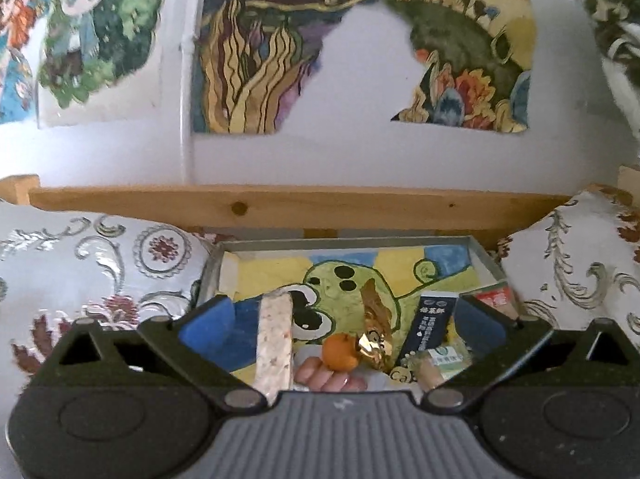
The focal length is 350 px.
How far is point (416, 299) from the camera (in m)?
0.40
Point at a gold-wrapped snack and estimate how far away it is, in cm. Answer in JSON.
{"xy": [373, 341], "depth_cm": 29.6}
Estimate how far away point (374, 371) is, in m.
0.30
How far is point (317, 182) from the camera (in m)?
0.50
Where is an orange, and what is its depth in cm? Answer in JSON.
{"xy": [340, 352], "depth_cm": 28.7}
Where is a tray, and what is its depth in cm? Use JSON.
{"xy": [351, 243], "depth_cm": 45.7}
